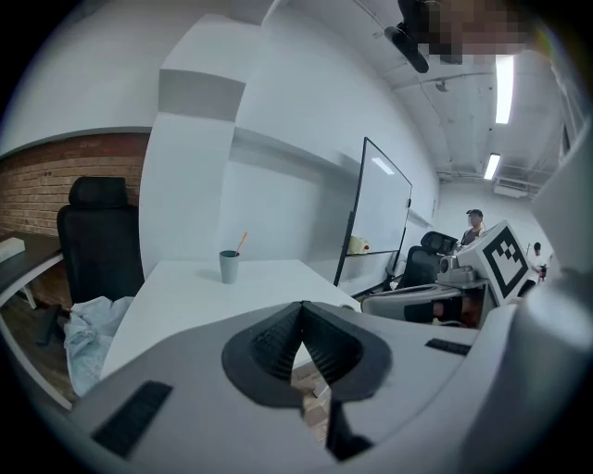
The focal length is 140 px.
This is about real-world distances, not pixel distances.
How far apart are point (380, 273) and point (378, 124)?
209.3cm

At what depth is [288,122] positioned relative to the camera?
0.705 m

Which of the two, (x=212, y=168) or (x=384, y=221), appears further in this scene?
(x=384, y=221)

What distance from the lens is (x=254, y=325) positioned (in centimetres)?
6.6

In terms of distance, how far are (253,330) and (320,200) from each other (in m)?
1.139

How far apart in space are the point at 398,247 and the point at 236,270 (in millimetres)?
1838

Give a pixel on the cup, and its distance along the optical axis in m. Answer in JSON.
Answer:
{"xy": [229, 268], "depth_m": 0.483}

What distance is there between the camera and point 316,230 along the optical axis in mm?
1181

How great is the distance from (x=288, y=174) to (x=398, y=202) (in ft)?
3.930

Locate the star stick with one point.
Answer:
(242, 242)

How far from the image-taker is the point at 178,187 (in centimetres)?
50.5

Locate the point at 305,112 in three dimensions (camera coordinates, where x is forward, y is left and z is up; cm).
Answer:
(73.7, -4.8, 80.1)

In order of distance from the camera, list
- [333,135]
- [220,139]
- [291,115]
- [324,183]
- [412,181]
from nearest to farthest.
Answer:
1. [220,139]
2. [291,115]
3. [333,135]
4. [324,183]
5. [412,181]

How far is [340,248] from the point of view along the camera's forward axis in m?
1.393

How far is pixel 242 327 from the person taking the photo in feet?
0.206

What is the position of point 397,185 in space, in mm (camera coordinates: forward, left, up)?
(1209, -1023, 508)

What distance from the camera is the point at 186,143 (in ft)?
1.548

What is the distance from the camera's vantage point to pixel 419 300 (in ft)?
0.323

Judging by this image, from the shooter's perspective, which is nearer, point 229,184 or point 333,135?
point 229,184
